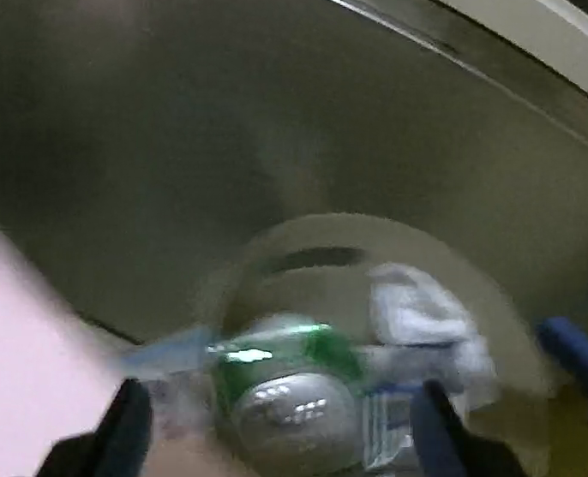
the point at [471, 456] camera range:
9.3 cm
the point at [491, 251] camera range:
49.5 cm
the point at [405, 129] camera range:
43.9 cm
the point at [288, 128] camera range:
46.8 cm
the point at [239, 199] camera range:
53.9 cm
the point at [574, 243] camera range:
46.3 cm
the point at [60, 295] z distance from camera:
76.6 cm
